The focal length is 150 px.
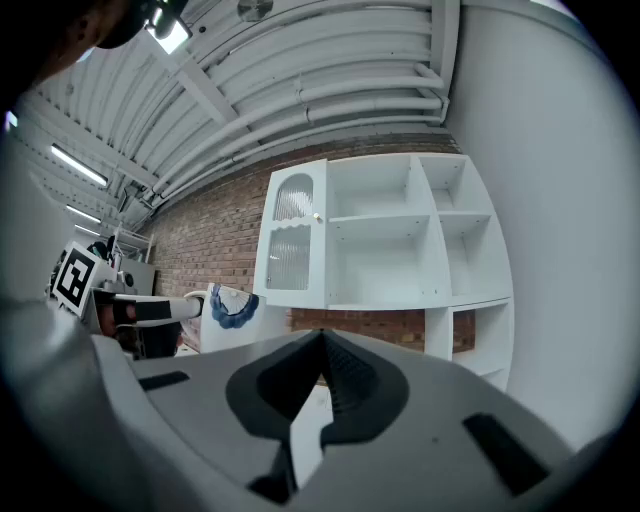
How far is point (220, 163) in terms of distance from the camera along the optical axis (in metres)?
1.304

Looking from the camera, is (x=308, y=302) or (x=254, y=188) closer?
(x=308, y=302)

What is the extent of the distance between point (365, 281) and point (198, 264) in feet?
4.841

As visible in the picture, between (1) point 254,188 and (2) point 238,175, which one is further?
(2) point 238,175

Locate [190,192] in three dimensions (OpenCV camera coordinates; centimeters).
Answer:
(-192.1, -92.3, 170.4)

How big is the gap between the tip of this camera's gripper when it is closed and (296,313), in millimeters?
793

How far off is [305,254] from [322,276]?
0.108 metres

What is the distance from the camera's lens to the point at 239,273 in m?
1.037

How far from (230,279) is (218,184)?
121.8 centimetres

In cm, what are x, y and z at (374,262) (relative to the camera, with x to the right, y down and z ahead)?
(25.9, 3.5, 71.7)

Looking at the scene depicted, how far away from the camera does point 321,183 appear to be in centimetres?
60.4

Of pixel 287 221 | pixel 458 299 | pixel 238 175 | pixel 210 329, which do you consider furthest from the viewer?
pixel 238 175

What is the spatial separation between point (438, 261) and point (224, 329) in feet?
1.931

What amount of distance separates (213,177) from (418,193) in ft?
7.107

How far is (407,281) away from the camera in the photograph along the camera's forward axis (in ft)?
2.134

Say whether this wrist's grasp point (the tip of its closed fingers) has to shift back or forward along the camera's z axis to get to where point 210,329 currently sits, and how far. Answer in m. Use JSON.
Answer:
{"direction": "forward", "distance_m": 0.027}

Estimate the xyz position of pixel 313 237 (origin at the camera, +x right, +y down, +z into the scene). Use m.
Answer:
(-0.030, -0.066, 0.546)

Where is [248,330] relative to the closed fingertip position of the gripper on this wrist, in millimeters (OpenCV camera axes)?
(-77, 33, 46)

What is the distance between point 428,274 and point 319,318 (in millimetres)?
577

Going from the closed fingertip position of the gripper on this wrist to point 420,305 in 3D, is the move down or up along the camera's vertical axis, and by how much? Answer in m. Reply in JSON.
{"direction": "down", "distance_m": 0.101}

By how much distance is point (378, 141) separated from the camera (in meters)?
1.021

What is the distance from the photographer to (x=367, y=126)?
106.9cm

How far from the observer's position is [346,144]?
3.596ft

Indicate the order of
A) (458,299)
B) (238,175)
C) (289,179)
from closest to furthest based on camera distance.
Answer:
(458,299) → (289,179) → (238,175)

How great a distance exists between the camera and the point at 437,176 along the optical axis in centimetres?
61.6

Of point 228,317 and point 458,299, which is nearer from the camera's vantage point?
point 228,317

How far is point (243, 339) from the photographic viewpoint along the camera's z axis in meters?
0.148
